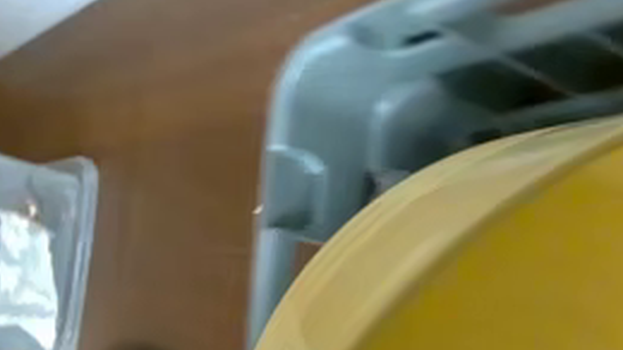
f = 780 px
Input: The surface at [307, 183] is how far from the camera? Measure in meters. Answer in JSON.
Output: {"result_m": 0.290}
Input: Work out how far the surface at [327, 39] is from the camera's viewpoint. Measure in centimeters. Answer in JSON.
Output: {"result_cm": 27.4}
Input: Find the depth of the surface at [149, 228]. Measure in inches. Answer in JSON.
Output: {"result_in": 22.9}
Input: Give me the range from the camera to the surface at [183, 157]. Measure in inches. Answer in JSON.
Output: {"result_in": 22.1}
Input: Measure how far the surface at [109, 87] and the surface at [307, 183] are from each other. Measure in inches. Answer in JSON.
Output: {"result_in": 18.0}
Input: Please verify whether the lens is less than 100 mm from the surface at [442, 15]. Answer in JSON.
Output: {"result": false}
